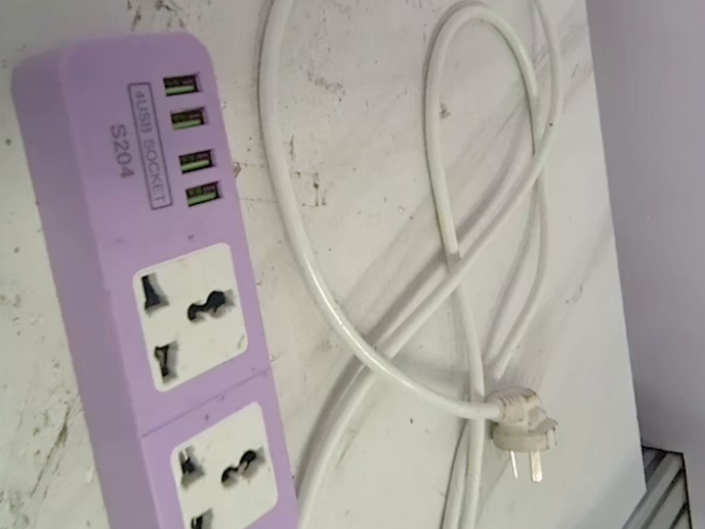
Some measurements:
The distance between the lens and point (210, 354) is 216 millimeters.
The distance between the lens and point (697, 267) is 546 millimeters.
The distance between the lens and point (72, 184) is 189 millimeters.
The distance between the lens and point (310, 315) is 288 millimeters.
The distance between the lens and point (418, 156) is 337 millimeters.
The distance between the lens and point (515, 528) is 401 millimeters.
